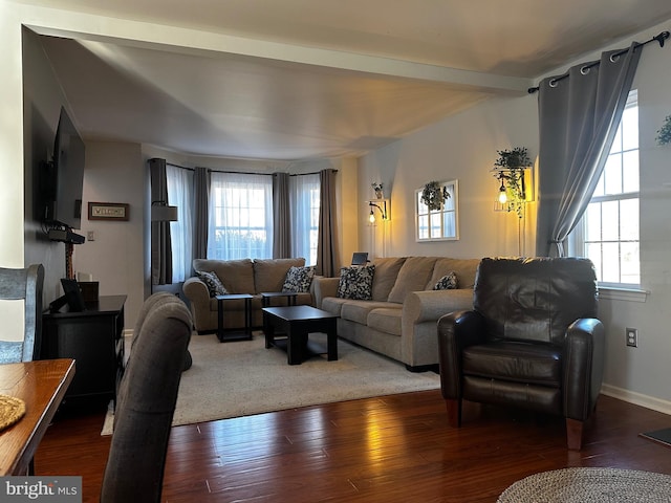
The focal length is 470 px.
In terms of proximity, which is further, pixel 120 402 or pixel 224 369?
pixel 224 369

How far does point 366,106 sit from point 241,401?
298 cm

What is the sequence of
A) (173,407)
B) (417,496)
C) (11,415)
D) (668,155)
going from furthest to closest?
(668,155), (417,496), (11,415), (173,407)

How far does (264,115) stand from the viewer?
16.0 ft

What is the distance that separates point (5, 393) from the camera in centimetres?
113

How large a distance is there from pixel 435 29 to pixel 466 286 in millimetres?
2191

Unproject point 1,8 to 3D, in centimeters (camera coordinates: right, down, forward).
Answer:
(-189, -138, 268)

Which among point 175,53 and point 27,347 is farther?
point 175,53

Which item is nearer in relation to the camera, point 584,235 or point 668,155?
point 668,155

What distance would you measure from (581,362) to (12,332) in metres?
3.18

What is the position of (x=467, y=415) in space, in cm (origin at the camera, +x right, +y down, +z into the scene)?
(83, 103, 298)

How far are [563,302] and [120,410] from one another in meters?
2.77

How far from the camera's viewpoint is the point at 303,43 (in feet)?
10.6

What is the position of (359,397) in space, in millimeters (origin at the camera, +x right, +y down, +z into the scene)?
(165, 1021, 3299)

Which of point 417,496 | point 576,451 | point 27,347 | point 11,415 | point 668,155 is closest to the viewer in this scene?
point 11,415

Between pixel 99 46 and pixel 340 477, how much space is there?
309cm

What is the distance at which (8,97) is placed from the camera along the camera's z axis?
2.70m

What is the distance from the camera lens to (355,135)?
19.0ft

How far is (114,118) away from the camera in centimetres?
492

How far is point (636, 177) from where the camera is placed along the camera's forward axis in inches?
127

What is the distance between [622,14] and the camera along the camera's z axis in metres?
2.90

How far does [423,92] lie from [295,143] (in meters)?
2.30

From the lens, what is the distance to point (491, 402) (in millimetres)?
2707
